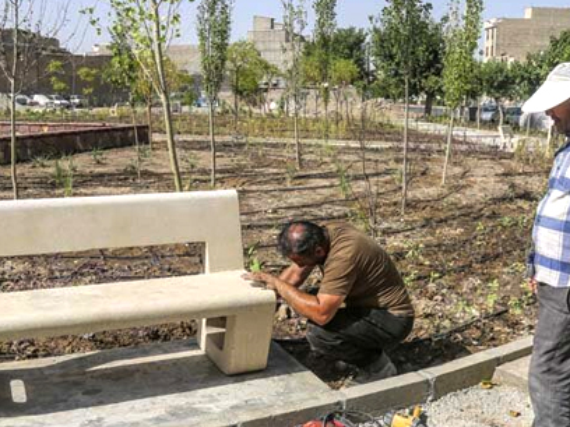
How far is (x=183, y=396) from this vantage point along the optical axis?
12.7 ft

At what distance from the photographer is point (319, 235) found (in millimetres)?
3946

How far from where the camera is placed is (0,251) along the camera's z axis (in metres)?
3.80

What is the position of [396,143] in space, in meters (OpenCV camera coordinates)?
(3.26, -2.07, 21.51)

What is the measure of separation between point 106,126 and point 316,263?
16179 millimetres

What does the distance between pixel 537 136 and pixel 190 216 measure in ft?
78.8

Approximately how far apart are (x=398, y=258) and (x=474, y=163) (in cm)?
959

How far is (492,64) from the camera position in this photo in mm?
50584

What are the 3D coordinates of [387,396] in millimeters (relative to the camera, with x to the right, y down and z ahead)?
(547, 980, 3884)

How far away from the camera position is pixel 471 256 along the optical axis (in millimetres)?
7101

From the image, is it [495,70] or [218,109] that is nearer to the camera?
[218,109]

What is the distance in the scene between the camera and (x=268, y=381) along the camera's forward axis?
13.4 ft

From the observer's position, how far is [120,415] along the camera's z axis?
362 centimetres

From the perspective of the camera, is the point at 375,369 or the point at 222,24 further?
the point at 222,24

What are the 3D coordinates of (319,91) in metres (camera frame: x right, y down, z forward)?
(1.27, -4.56, 27.31)

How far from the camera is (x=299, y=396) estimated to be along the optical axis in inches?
154

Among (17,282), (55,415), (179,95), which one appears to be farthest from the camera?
(179,95)

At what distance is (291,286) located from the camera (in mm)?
4019

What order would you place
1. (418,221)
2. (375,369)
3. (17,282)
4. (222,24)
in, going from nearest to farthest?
(375,369)
(17,282)
(418,221)
(222,24)

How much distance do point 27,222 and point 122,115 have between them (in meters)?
29.4

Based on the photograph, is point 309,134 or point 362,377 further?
point 309,134

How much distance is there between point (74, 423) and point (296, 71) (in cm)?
1339

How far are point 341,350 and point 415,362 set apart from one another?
675mm
